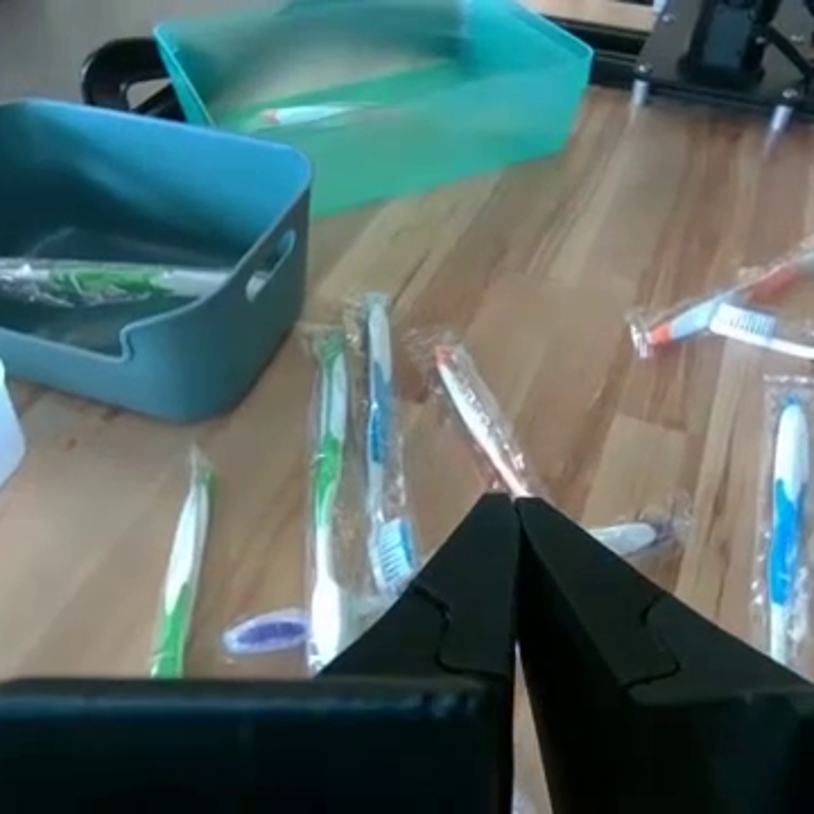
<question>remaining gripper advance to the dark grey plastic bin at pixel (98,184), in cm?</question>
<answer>35.1 cm</answer>
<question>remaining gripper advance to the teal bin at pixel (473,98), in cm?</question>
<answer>41.1 cm</answer>
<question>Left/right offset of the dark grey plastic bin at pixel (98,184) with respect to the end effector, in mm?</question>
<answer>left: 213 mm</answer>
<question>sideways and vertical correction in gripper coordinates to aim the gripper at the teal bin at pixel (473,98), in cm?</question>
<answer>right: 0.9 cm / up: 8.5 cm</answer>
